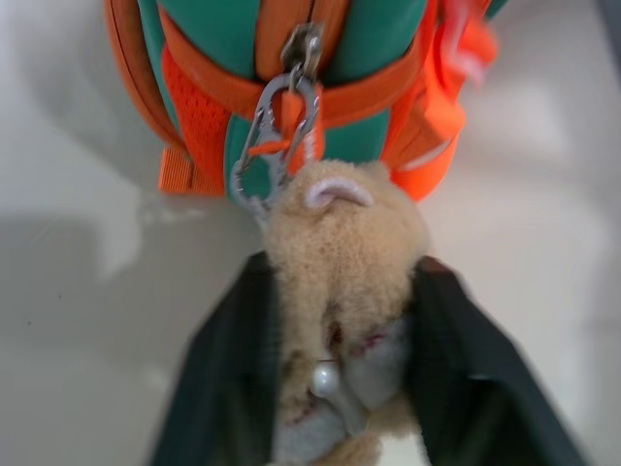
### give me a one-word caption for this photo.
plushie

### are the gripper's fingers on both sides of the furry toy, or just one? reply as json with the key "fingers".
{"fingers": "both sides"}

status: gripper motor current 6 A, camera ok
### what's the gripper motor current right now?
the gripper motor current is 6 A.

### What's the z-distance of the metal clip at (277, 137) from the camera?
91 mm or so.

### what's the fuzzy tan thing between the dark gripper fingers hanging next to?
it's next to a green and orange bag, just below its zipper.

